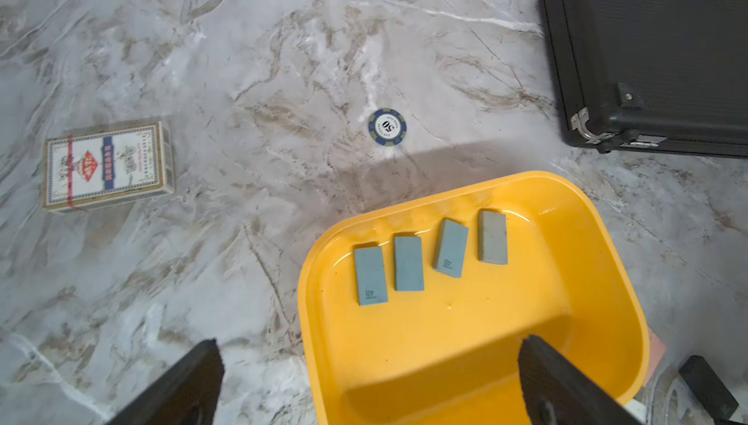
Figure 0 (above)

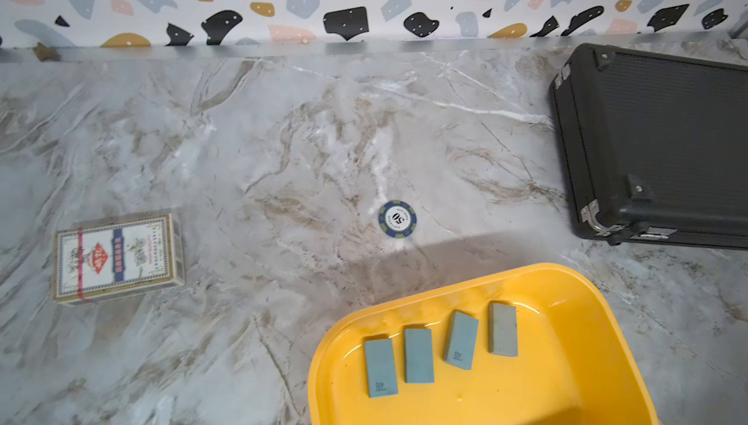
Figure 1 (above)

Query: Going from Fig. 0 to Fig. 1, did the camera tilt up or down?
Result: Up.
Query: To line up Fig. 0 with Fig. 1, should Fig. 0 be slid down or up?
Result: Down.
